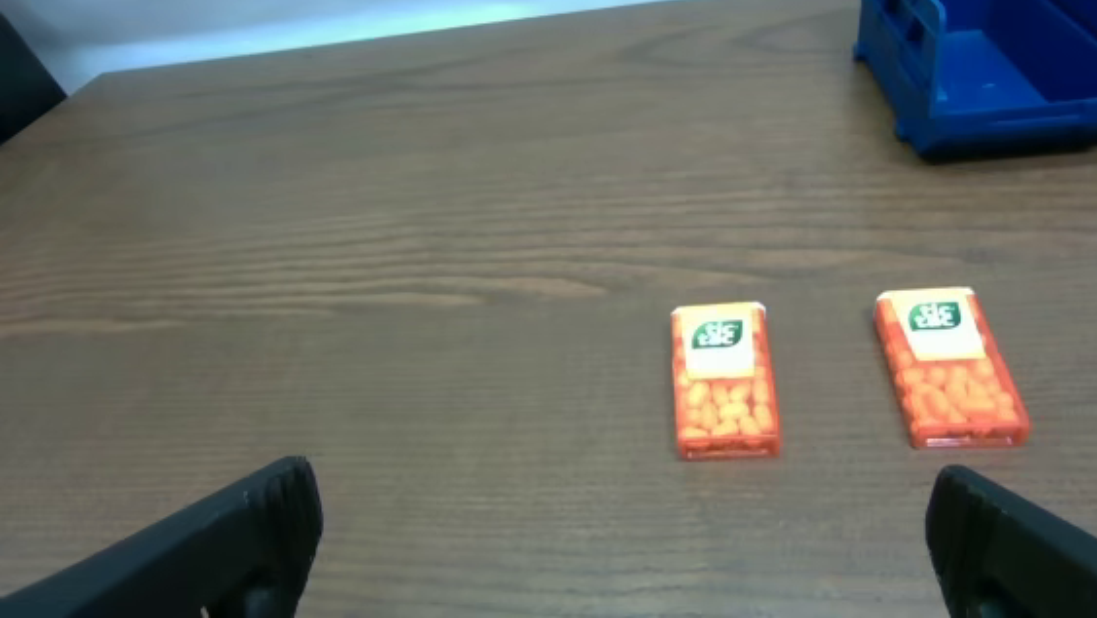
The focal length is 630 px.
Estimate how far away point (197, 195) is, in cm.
41.8
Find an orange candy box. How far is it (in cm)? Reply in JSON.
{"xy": [959, 396], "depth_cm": 22.0}
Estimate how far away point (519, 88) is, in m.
0.46
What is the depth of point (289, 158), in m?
0.43
